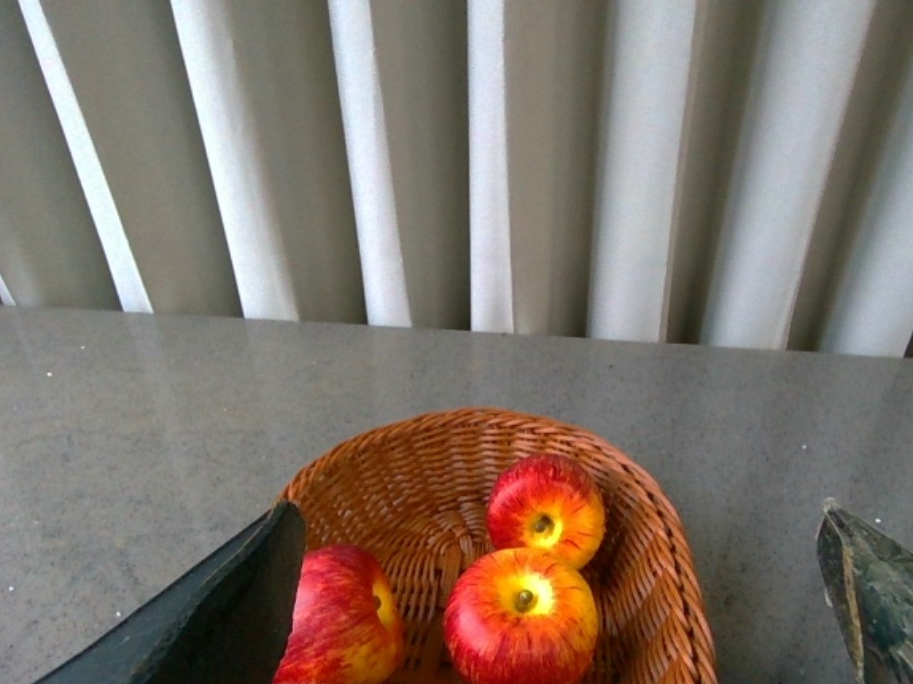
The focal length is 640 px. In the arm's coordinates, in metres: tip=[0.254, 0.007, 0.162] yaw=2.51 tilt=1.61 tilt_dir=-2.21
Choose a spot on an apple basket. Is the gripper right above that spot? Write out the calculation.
Apple basket: pixel (400, 492)
Going straight down, the gripper lands: below the image
Gap right in the image ≈ -0.066 m
Gap up in the image ≈ 0.265 m
Image right, in the arm's axes = (cos(yaw), sin(yaw)) = (cos(2.51), sin(2.51)) = (-0.807, 0.590)
Image up, in the arm's axes = (-sin(yaw), cos(yaw)) = (-0.590, -0.807)
Move = gap right * image right + gap up * image up = -0.066 * (-0.807, 0.590) + 0.265 * (-0.590, -0.807) = (-0.103, -0.253) m
Goal = tip + move = (0.254, 0.007) + (-0.103, -0.253) = (0.151, -0.246) m
Length of the move = sqrt((-0.103)^2 + (-0.253)^2) = 0.273 m
Lined up (within 0.02 m)? 0.273 >= 0.02, so no
